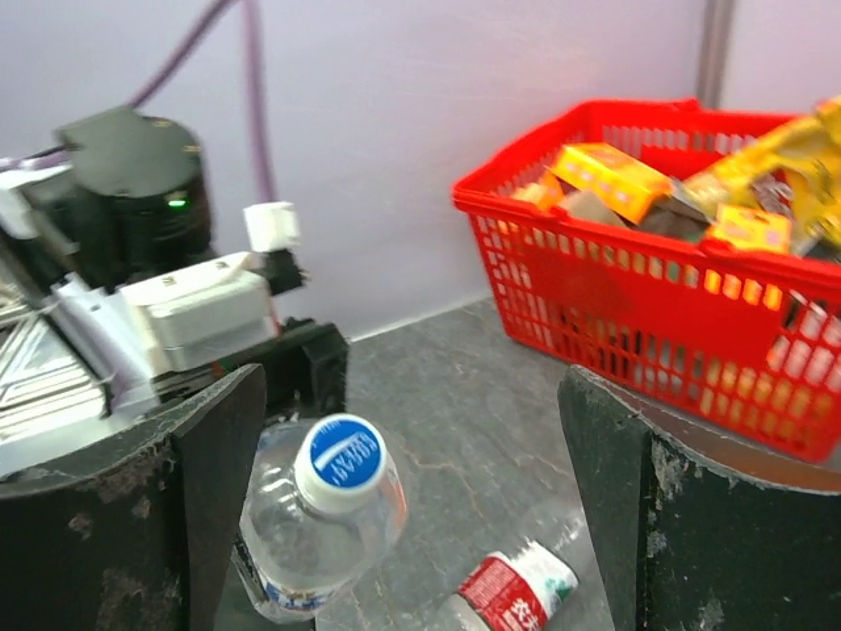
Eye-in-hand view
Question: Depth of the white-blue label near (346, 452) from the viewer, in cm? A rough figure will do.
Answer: 18 centimetres

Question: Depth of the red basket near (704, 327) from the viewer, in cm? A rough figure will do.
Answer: 47 centimetres

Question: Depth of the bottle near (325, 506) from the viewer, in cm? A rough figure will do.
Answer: 18 centimetres

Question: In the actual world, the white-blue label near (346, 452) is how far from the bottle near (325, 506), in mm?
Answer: 20 millimetres

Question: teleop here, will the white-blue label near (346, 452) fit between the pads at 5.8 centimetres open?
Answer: yes

